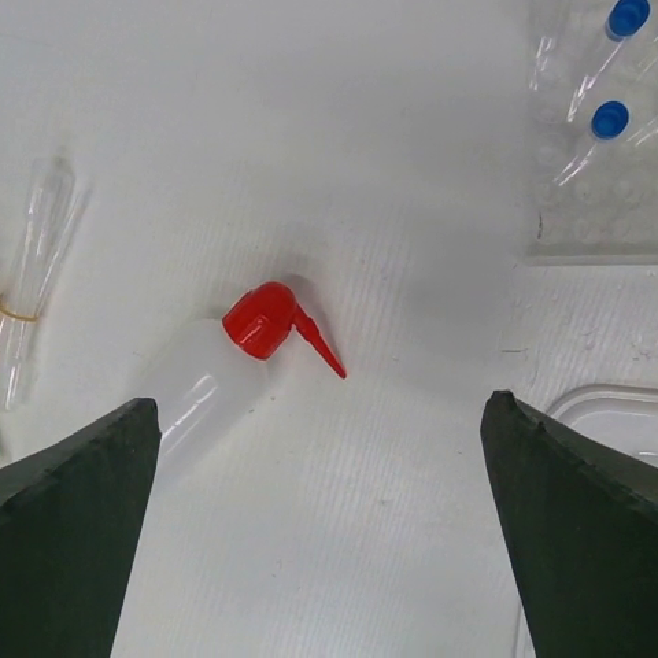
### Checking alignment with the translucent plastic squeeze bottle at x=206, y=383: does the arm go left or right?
Left

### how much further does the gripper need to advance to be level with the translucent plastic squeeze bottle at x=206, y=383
About 103 millimeters

